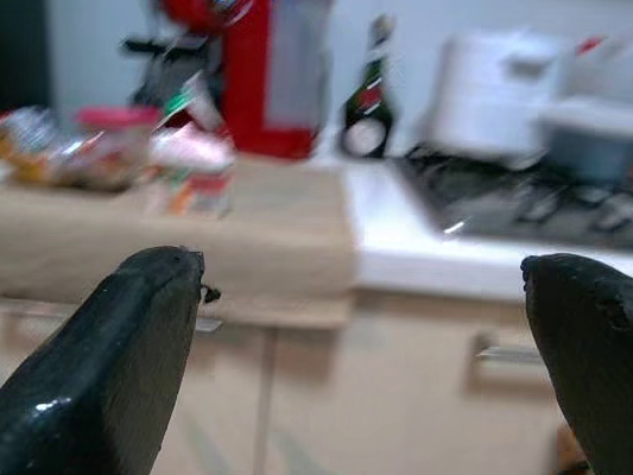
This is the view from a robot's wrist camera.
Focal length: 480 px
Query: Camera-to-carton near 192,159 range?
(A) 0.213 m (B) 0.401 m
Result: B
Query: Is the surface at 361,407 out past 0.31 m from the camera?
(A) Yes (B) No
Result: A
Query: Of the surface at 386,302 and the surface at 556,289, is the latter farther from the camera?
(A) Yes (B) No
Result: B
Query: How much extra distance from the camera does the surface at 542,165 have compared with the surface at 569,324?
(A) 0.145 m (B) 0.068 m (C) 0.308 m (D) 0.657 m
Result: D
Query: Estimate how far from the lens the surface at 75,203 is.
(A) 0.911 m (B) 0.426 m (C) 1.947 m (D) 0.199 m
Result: B
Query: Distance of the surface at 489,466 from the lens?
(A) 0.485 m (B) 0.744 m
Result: A
